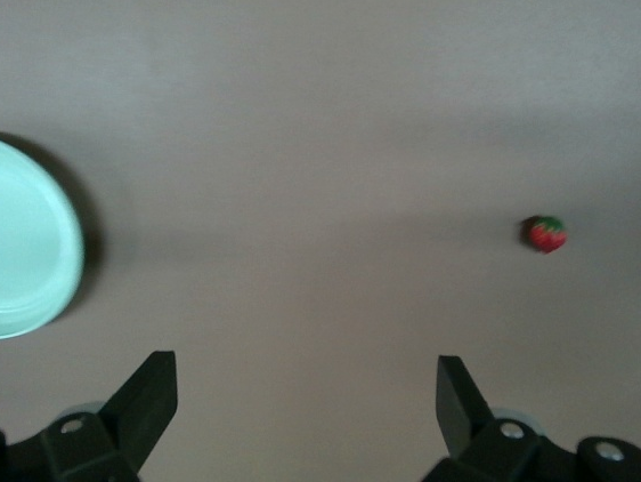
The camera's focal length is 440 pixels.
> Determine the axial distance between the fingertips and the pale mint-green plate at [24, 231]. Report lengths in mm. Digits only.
255
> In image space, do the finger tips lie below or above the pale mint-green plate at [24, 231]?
below
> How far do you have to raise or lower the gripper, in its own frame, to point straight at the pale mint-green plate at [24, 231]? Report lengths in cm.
up 2.2
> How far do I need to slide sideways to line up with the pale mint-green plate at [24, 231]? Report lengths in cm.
left 28.6
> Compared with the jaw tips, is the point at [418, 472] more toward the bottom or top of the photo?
bottom
